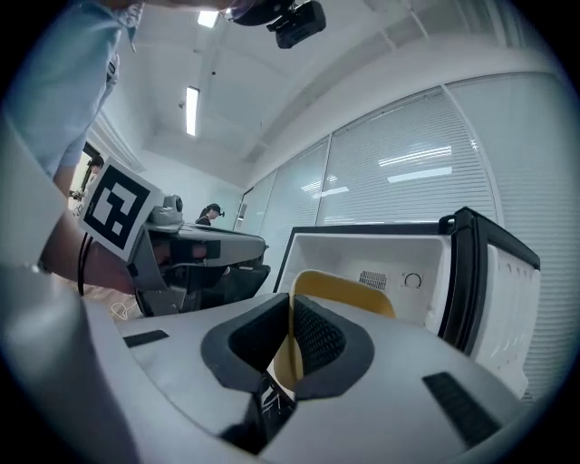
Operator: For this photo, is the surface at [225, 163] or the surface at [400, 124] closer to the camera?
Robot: the surface at [400, 124]
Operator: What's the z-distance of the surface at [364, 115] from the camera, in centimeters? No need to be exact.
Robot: approx. 85 cm
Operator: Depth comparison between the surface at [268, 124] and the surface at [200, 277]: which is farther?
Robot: the surface at [268, 124]
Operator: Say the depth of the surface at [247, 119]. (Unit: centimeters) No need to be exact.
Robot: approx. 204 cm
